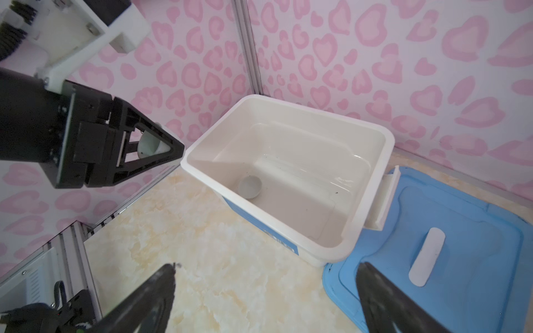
Operator: hey, could you tell me where the white handle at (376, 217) is compared to the gripper's fingertips? i'd like x, y, z in inches, with the camera's axes being x right, y down, z forward.
Robot: [5.5, 0.4, 5.4]
Operator: Vector, fingertips to the blue lid, camera axes x right, y down, z forward, inches.
Robot: [12.9, 5.3, 7.7]
